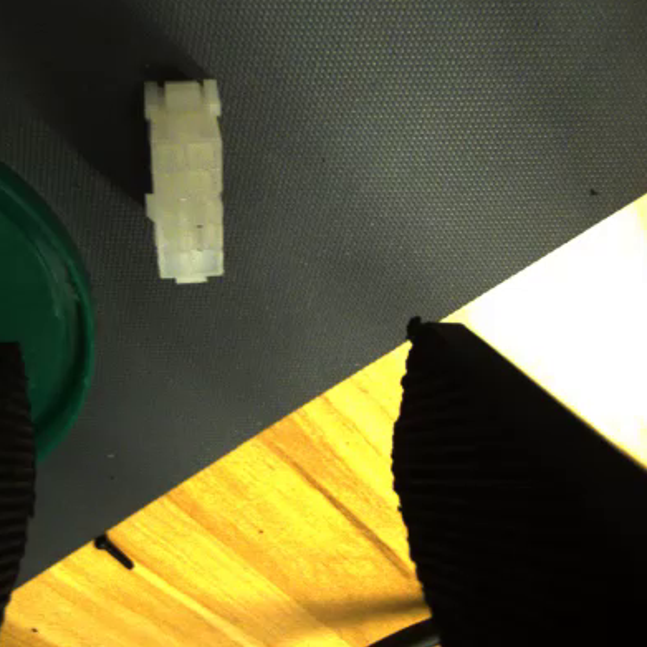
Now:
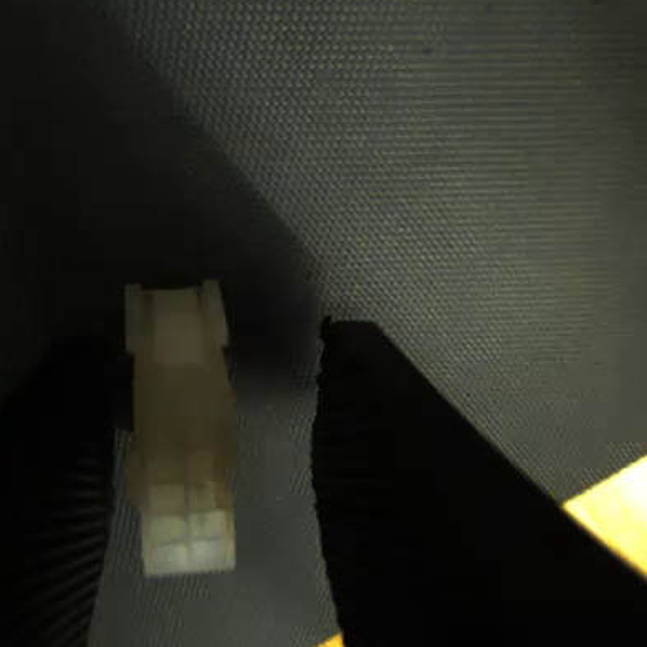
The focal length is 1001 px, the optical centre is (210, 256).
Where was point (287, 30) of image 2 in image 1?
out of view
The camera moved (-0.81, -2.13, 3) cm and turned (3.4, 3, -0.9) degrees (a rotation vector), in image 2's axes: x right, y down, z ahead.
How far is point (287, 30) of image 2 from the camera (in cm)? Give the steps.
Same point in image 1: out of view, so can't triangulate
Estimated depth ≈ 12.1 cm
